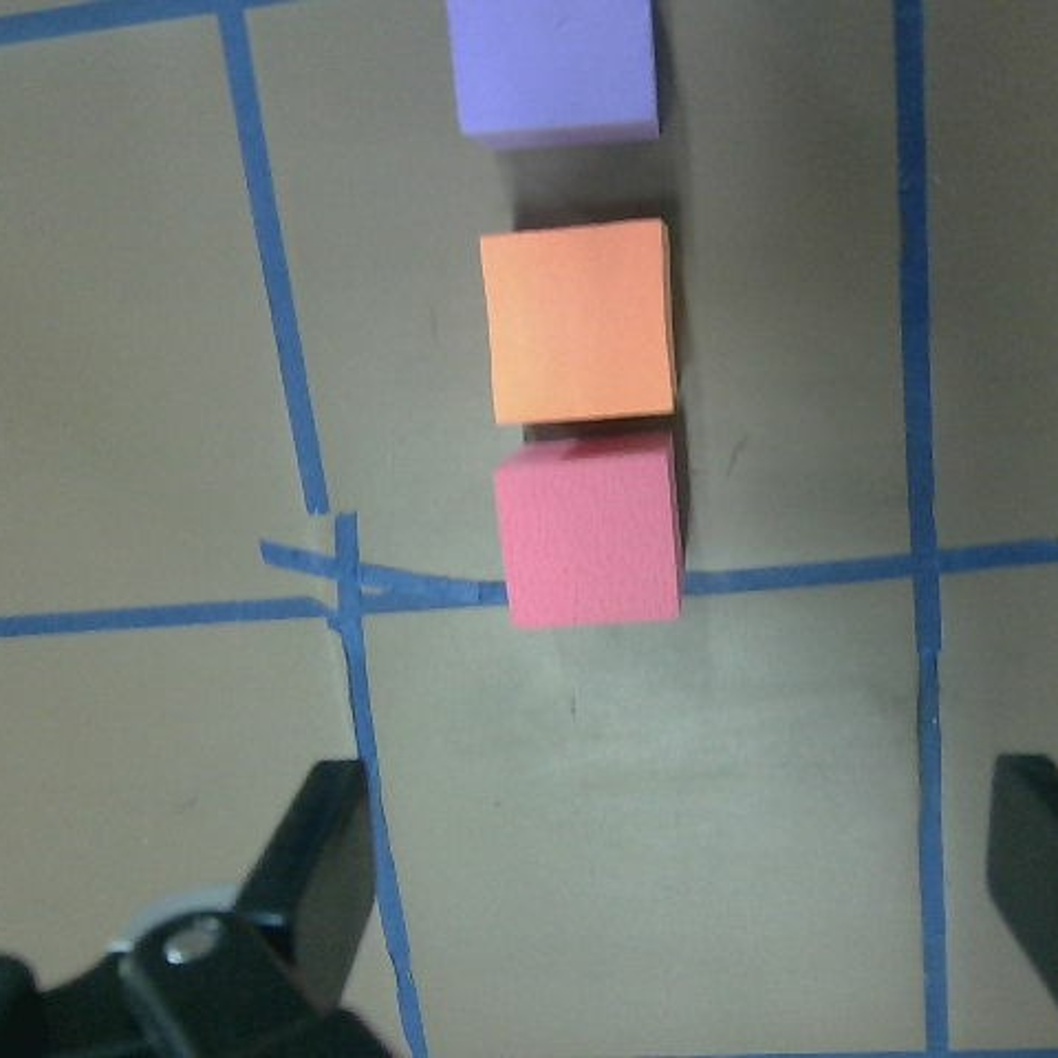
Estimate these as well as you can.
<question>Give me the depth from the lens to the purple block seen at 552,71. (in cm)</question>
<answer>~30.8 cm</answer>
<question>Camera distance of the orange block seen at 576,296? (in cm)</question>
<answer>~33.0 cm</answer>
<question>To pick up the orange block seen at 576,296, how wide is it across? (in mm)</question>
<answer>~58 mm</answer>
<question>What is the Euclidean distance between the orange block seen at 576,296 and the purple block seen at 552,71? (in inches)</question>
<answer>~2.6 in</answer>
